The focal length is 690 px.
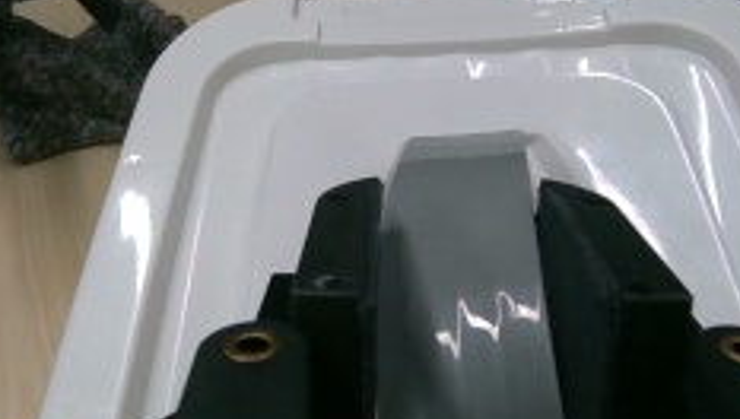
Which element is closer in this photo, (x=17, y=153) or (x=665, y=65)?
(x=665, y=65)

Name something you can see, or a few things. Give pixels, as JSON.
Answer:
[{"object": "grey handle", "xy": [465, 280]}]

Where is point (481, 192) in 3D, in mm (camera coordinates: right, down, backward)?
(15, -2, -92)

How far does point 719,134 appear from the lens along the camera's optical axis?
156 millimetres

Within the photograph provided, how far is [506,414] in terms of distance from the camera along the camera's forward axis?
0.075 m

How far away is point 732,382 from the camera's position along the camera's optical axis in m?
0.061

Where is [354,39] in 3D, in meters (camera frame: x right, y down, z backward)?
(-0.004, -0.042, -0.171)

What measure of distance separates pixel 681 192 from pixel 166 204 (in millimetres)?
107

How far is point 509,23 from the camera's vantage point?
17.4 cm

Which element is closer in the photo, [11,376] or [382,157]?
[382,157]

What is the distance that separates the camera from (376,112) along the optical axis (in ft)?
0.534

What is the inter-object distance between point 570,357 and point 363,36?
0.377ft

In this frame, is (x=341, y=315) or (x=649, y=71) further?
(x=649, y=71)

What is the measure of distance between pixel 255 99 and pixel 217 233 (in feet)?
0.137

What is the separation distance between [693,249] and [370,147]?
0.071 meters

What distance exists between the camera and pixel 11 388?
1.102ft

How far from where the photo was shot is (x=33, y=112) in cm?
42.6

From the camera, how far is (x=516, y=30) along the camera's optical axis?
17.2 cm
